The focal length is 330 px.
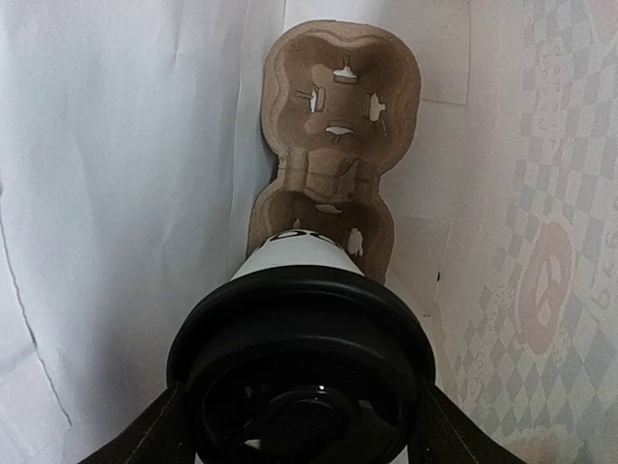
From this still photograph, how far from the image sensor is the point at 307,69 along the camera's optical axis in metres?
0.220

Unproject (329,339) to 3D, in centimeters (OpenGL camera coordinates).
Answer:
(0.7, -2.5, -7.4)

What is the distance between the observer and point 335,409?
0.079 metres

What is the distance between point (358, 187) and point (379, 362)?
0.583 feet

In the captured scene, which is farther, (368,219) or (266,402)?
(368,219)

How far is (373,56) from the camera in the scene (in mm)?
203

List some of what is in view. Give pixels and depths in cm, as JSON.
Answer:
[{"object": "cardboard carrier", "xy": [338, 135], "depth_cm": 23.3}]

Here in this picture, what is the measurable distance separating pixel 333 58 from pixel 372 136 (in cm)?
6.3

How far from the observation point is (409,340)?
0.089 meters

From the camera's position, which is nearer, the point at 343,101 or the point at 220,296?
the point at 220,296

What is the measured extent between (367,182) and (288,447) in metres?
0.189

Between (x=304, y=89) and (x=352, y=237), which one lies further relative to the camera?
(x=352, y=237)

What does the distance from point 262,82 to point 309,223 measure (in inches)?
4.49

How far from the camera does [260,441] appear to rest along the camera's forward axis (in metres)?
0.081

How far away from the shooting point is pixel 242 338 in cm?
7.7

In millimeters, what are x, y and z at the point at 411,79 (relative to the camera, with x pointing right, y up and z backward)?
(76, 104, -200)

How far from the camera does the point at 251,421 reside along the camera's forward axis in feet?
0.261

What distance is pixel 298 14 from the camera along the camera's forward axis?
238 mm
